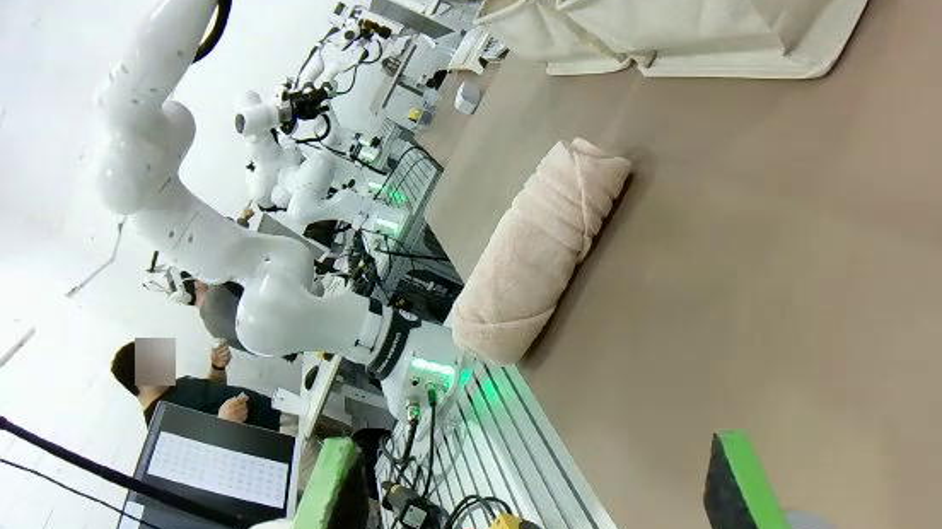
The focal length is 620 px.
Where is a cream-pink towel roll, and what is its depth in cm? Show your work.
Pixel: (543, 236)
Edges: (476, 354), (595, 146)
Size in pixels = sqrt((595 - 476)^2 + (354 - 146)^2) = 240 px
Actual size ≈ 21.5 cm
Depth = focal length * actual size / size in pixels = 620 * 21.5 / 240 = 55.5 cm
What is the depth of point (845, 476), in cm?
26.2
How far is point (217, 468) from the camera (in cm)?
114.4
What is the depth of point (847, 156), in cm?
33.9
